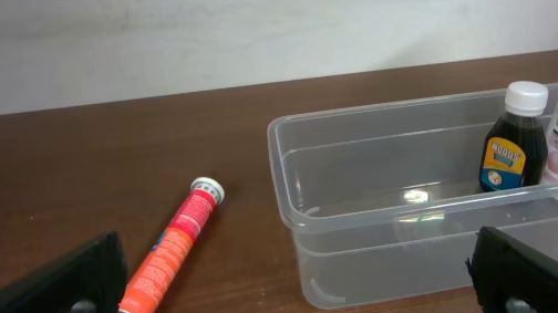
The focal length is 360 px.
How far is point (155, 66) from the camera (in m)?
0.594
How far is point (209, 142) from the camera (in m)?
0.476
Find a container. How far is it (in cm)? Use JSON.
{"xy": [383, 179], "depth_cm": 36.0}
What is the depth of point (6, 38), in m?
0.538
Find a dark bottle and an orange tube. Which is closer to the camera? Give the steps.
Dark bottle: at (514, 157), depth ≈ 31.8 cm
Orange tube: at (147, 287), depth ≈ 25.9 cm
Comparison: 25.9 < 31.8
Closer: orange tube
